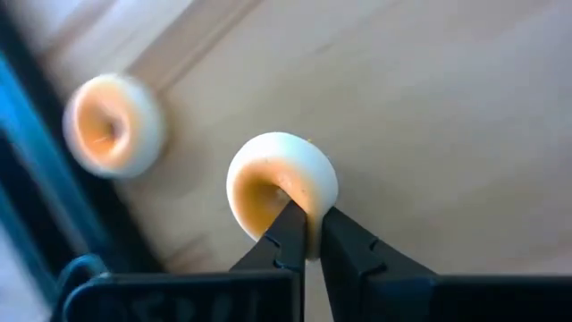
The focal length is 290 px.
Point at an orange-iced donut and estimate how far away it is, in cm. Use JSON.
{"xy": [113, 121], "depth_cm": 14.3}
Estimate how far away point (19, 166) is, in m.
0.170
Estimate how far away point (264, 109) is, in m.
0.134
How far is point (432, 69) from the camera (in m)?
0.111
